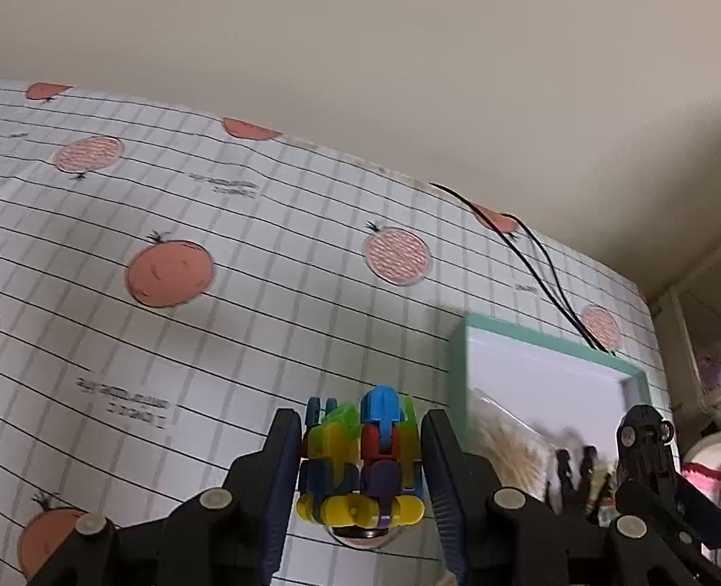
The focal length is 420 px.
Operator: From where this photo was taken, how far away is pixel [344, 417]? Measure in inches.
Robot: 4.2 in
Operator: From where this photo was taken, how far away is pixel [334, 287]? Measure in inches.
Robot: 13.1 in
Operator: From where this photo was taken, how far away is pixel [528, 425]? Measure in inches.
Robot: 12.2 in
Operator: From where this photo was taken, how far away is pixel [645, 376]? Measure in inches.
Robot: 13.9 in
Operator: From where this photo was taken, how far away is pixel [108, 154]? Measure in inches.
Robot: 13.4 in
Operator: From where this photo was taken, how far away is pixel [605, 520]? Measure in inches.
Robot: 9.3 in
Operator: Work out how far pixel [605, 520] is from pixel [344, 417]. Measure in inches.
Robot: 10.4 in
